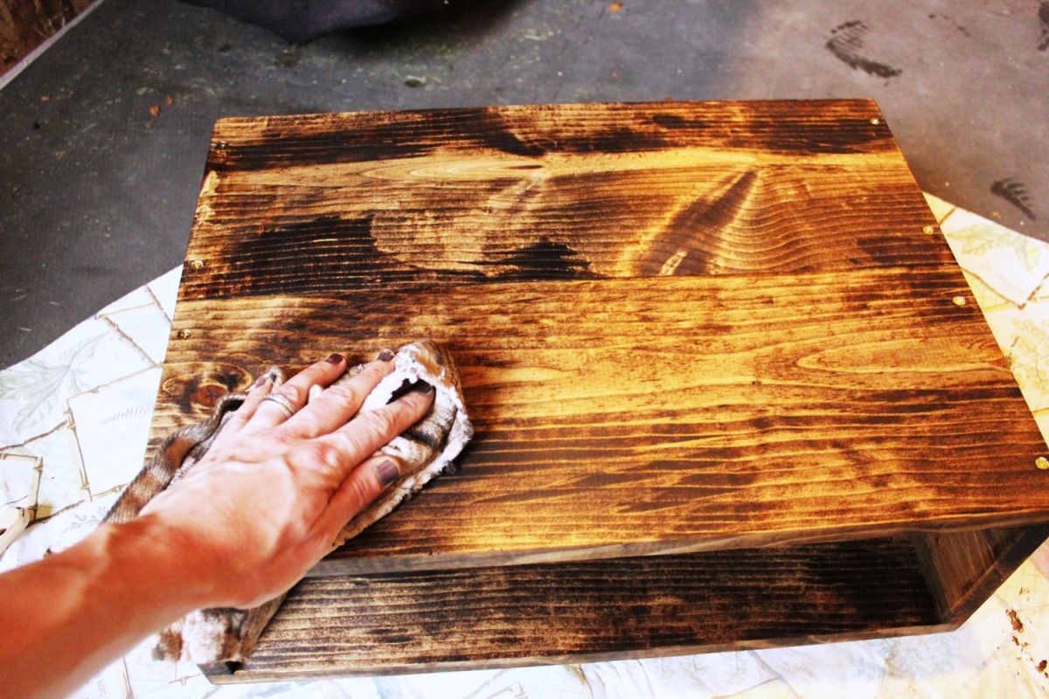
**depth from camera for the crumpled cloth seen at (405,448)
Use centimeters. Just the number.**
58.4

